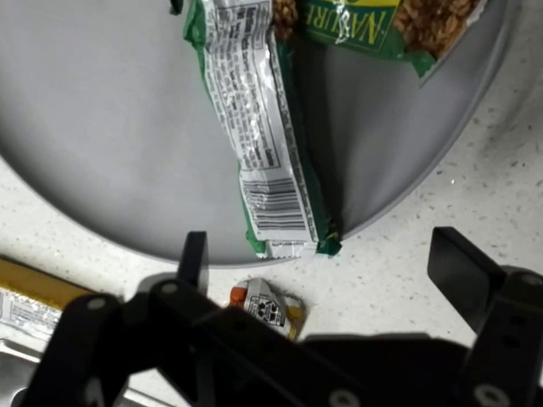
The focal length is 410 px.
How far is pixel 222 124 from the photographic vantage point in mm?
184

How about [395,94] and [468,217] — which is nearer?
[395,94]

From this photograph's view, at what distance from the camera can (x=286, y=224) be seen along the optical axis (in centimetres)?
20.2

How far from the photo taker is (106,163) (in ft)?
0.745

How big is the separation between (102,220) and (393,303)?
6.89 inches

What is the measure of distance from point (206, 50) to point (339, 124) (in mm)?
71

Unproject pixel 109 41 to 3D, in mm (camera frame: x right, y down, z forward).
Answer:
(-80, -80, 199)

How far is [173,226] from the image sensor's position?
23.6 cm

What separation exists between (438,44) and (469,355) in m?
0.120

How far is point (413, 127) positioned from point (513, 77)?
0.146ft

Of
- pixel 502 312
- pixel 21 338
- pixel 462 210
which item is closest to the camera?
pixel 502 312

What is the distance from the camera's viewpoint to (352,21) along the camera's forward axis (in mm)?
162

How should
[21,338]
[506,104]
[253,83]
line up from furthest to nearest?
[21,338]
[506,104]
[253,83]

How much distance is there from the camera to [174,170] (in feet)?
0.733

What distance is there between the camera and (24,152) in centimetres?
22.5

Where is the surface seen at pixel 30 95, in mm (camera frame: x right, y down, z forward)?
(-130, -58, 214)

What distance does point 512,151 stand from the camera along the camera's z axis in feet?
0.654

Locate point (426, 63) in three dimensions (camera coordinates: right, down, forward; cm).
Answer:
(6.0, -5.5, 16.6)

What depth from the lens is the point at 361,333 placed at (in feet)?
0.851

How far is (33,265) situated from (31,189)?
0.074 meters

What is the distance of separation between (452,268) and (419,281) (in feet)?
0.290

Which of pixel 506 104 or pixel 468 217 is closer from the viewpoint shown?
pixel 506 104

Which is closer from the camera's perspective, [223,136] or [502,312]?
[502,312]
